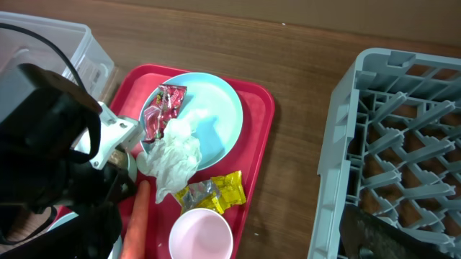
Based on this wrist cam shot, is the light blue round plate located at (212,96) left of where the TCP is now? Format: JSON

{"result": true}

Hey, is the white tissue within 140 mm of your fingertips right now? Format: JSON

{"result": false}

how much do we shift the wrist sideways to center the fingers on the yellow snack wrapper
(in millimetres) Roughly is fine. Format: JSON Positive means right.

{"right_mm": -16}

